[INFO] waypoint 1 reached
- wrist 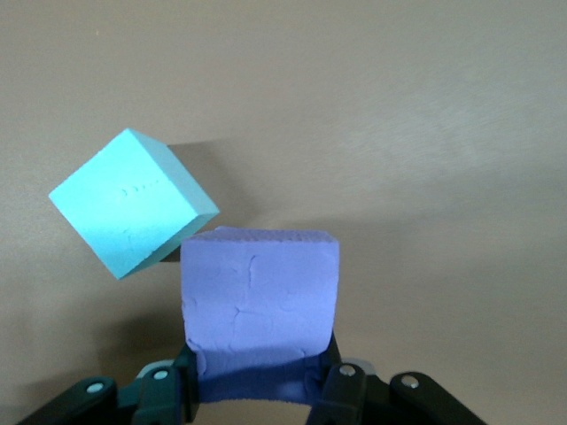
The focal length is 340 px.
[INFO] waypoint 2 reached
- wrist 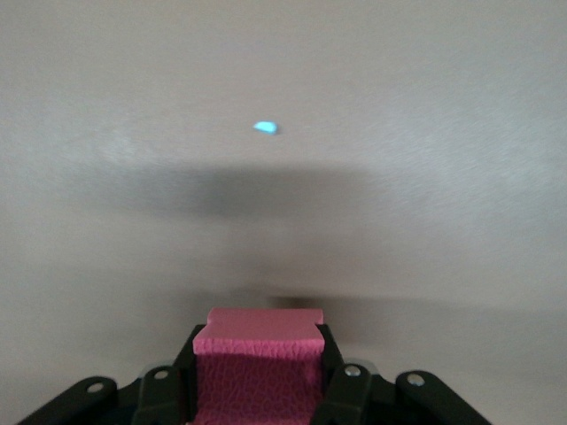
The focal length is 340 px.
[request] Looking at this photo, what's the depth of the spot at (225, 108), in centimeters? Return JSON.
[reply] {"value_cm": 20.5}
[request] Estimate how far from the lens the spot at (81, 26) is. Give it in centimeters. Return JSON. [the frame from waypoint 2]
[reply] {"value_cm": 21.6}
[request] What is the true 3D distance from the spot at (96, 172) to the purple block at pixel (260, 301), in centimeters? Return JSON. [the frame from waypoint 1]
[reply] {"value_cm": 12.6}
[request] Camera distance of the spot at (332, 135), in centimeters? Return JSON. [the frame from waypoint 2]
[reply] {"value_cm": 19.5}
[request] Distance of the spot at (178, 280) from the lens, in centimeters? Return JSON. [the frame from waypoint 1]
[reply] {"value_cm": 24.7}
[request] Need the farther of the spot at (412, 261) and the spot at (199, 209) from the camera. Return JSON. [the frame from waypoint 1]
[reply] {"value": "spot at (412, 261)"}
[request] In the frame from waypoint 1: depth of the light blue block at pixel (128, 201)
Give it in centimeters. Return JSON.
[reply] {"value_cm": 18.6}
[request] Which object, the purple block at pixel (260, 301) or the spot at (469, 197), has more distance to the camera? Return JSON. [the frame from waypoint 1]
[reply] {"value": "spot at (469, 197)"}
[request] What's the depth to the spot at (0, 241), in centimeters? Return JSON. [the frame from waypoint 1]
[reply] {"value_cm": 24.9}
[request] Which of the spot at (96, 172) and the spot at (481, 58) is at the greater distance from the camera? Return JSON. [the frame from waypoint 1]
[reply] {"value": "spot at (481, 58)"}
